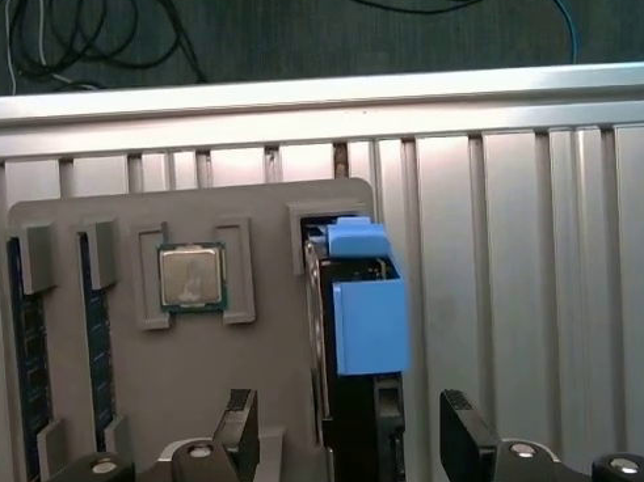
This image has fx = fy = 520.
A sideways reach starts at the square silver processor chip @ <192, 277> and ends at the flat rectangular disk. Which image direction is that, left or right?
1: left 2: right
2
If the camera focused exactly on the flat rectangular disk, would the square silver processor chip @ <192, 277> be blurred because it lies behind the focus or in front of the focus?
1: in front of the focus 2: behind the focus
2
If this photo were printed on thin paper and viewed through the back against a light, would the flat rectangular disk appear to the right or left of the square silver processor chip @ <192, 277>?
1: right 2: left
2
If the camera focused exactly on the flat rectangular disk, would the square silver processor chip @ <192, 277> be blurred because it lies behind the focus or in front of the focus?
1: behind the focus 2: in front of the focus
1
